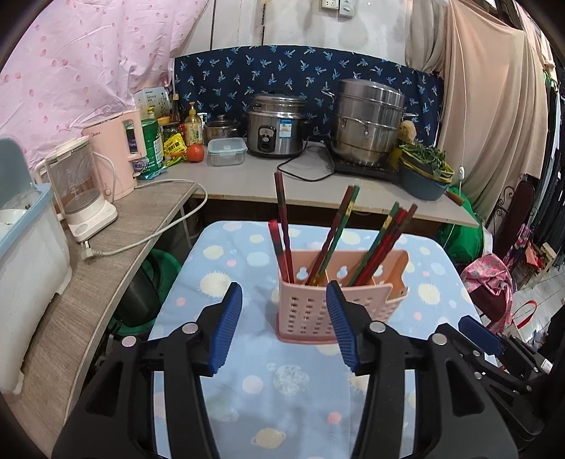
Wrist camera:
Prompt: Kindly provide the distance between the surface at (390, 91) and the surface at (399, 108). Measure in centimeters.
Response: about 8.1 centimeters

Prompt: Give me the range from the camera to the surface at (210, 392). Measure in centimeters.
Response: about 23.3 centimeters

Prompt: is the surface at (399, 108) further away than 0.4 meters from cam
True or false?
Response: true

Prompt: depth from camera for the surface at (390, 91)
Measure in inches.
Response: about 22.5 inches

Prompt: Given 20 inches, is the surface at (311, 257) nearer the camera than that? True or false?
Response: true

